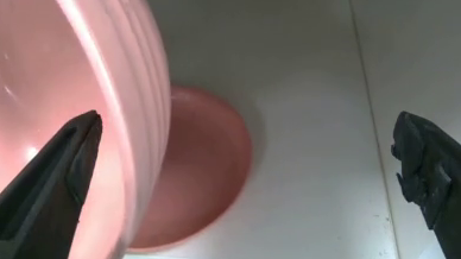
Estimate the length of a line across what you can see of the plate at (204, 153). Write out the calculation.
Actual size ≈ 12.2 cm
Endpoints: (181, 242), (219, 97)
Size in the image = √((219 - 181)² + (242 - 97)²) = 150 px
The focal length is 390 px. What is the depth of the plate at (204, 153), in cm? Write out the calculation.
Depth = focal length × actual size / size in the image = 390 × 12.2 / 150 = 31.7 cm
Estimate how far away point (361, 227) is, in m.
0.272
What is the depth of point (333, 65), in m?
0.366
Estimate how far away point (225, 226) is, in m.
0.284
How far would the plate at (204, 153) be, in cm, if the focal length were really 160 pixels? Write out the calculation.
Depth = focal length × actual size / size in the image = 160 × 12.2 / 150 = 13.0 cm
